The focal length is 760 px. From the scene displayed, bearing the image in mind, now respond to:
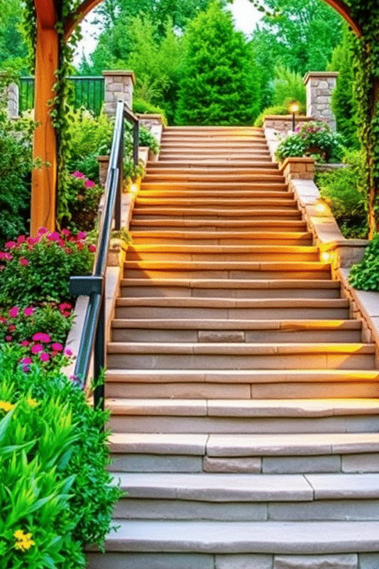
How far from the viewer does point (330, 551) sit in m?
3.13

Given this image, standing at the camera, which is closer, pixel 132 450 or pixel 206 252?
pixel 132 450

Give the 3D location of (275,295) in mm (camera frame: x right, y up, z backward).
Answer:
(625, -79, -5511)

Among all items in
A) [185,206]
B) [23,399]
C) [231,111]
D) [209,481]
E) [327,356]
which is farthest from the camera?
[231,111]

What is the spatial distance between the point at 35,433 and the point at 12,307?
262 centimetres

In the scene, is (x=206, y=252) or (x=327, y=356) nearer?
(x=327, y=356)

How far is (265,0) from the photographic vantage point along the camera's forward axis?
25.7 feet

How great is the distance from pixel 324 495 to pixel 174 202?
4.16 meters

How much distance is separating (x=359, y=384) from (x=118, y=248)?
84.1 inches

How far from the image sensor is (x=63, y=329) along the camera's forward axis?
464cm

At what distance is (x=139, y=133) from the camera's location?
8460 millimetres

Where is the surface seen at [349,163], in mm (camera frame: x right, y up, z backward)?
(1534, 1160, -7172)

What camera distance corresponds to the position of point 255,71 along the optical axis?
51.6 ft

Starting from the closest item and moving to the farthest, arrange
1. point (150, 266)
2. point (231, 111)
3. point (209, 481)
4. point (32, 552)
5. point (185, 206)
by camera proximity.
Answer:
point (32, 552) < point (209, 481) < point (150, 266) < point (185, 206) < point (231, 111)

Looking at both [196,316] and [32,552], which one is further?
[196,316]

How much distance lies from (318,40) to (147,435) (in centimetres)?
1893

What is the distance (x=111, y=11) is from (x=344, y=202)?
60.0ft

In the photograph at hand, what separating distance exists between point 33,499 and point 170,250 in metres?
3.99

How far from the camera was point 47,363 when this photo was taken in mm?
3727

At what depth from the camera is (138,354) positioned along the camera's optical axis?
186 inches

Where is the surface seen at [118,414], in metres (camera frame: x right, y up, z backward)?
(-0.37, -0.68, -4.09)

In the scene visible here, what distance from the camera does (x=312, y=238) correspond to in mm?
6374

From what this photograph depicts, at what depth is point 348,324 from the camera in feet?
16.2
